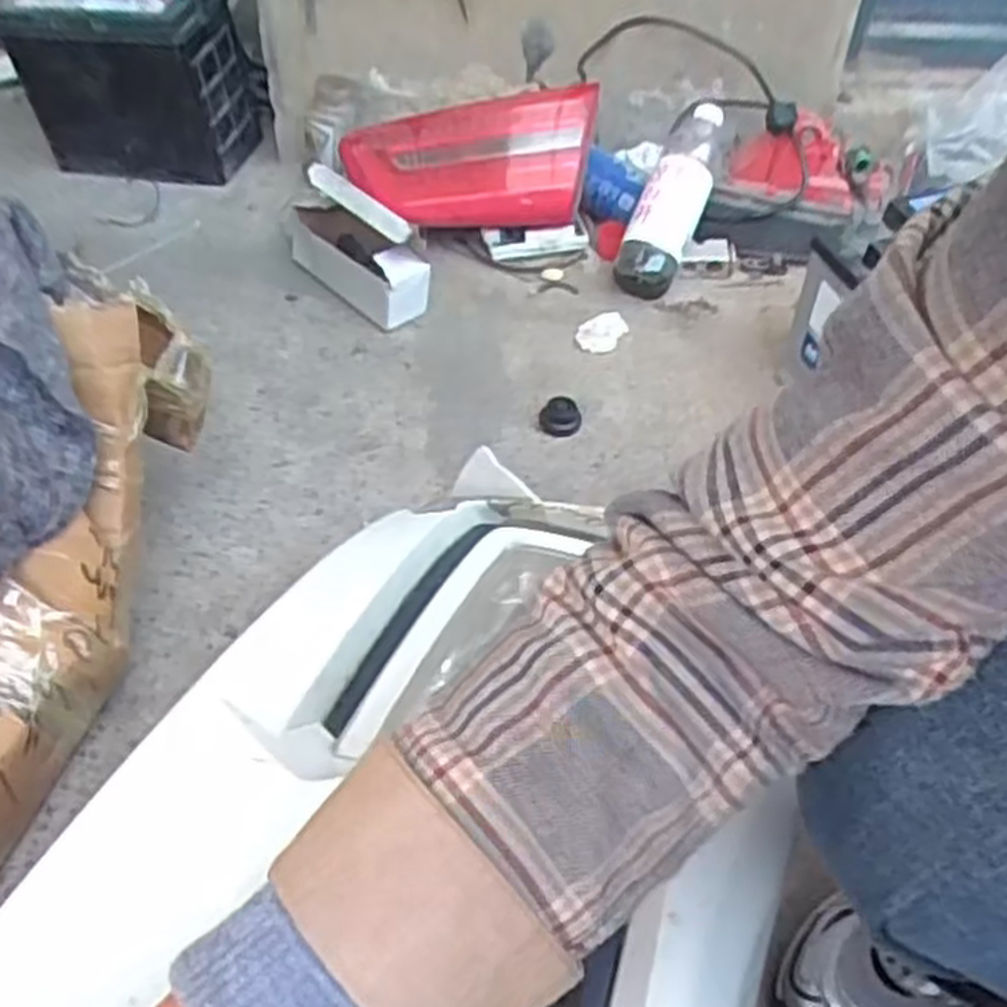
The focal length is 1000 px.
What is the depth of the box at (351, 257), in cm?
100.3
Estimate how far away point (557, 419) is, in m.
0.929
